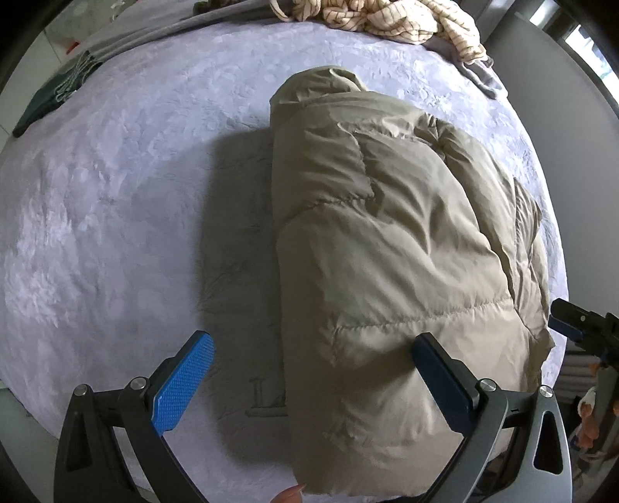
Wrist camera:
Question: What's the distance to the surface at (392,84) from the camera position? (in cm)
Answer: Looking through the camera, the surface at (392,84) is about 31.3 cm away.

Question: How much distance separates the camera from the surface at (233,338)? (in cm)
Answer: The surface at (233,338) has a depth from the camera of 20.1 cm.

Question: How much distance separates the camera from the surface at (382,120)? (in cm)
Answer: The surface at (382,120) sits 14.9 cm from the camera.

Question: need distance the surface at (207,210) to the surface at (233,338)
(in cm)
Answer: The real-world distance between the surface at (207,210) and the surface at (233,338) is approximately 13.0 cm.

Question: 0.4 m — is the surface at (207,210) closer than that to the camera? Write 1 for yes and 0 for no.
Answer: 1

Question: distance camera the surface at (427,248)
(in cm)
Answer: Along the camera's viewing axis, the surface at (427,248) is 12.4 cm out.

